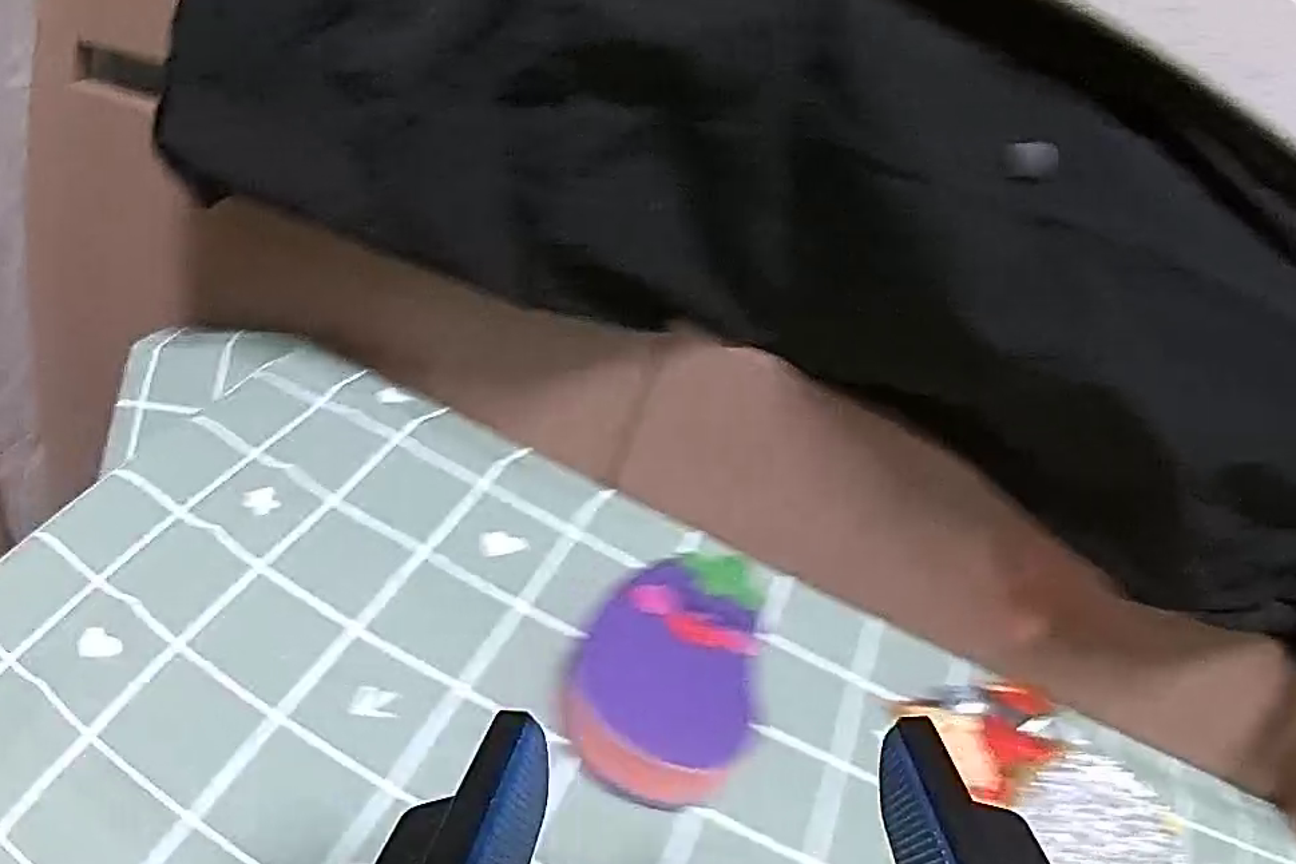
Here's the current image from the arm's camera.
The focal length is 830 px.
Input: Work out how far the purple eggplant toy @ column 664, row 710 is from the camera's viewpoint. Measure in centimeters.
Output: 26.9 centimeters.
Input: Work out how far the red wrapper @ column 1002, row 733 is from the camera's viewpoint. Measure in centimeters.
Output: 34.4 centimeters.
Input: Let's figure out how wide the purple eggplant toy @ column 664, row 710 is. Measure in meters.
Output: 0.070 meters.
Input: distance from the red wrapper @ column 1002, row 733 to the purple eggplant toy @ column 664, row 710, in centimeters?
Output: 16.8 centimeters.
